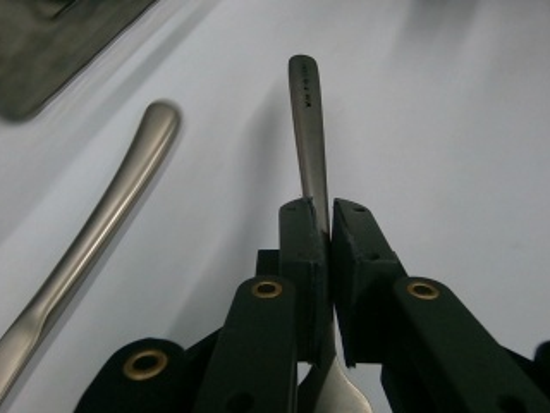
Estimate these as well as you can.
Between the silver utensil at pixel (308, 129) and the surface at (413, 319), the one closer to the camera is the surface at (413, 319).
In the depth comparison of the surface at (459, 184) and the surface at (140, 54), the closer one is the surface at (459, 184).
Measured from the camera, the farther of the surface at (523, 100) and the surface at (384, 219) is the surface at (523, 100).
